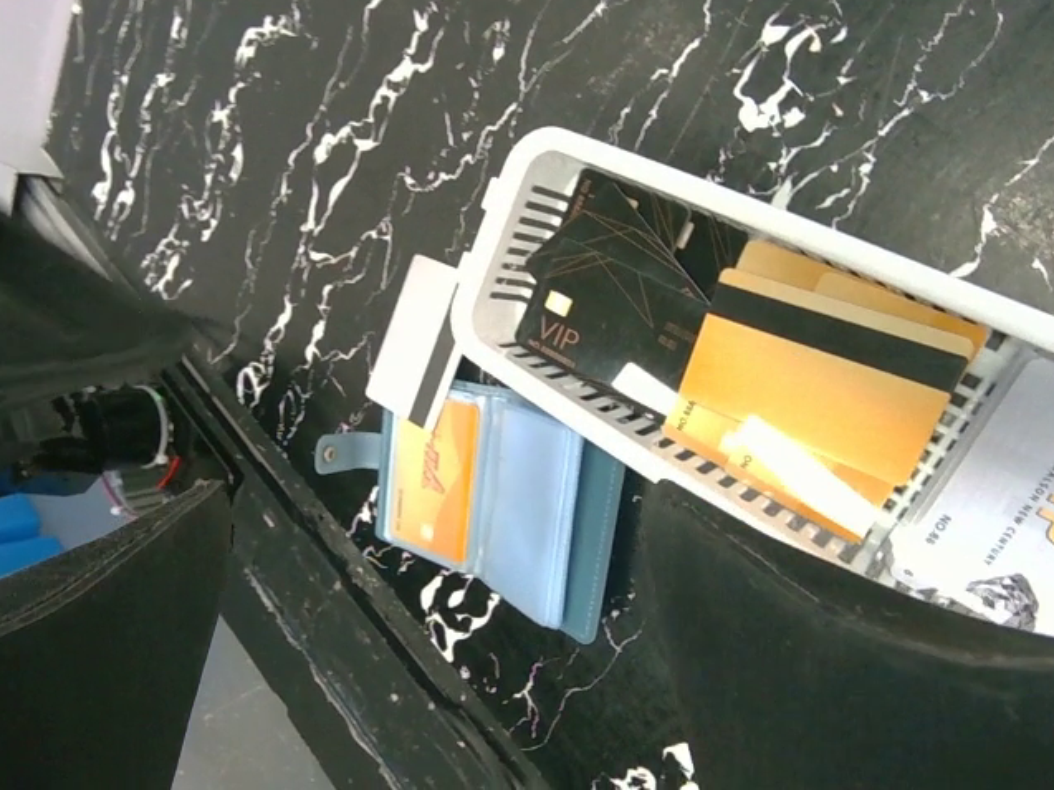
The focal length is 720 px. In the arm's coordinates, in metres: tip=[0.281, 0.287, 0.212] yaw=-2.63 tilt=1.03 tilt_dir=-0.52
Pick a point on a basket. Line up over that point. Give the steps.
Basket: at (528, 192)
Going straight down, the gripper lands at: (723, 431)
Offset right in the picture ≈ -0.081 m
Offset up in the picture ≈ 0.104 m
Picture right, in the arm's axes = (cos(yaw), sin(yaw)) = (cos(-2.63), sin(-2.63)) = (-0.872, -0.490)
Picture up, in the arm's axes = (-sin(yaw), cos(yaw)) = (0.490, -0.872)
Move = offset right × picture right + offset up × picture up = -0.081 × (-0.872, -0.490) + 0.104 × (0.490, -0.872) = (0.122, -0.051) m
Target = tip + move = (0.281, 0.287) + (0.122, -0.051) = (0.403, 0.236) m
Distance to move = √(0.122² + (-0.051)²) = 0.132 m
Lined up before the move (within 0.02 m)? 0.132 ≥ 0.02, so no
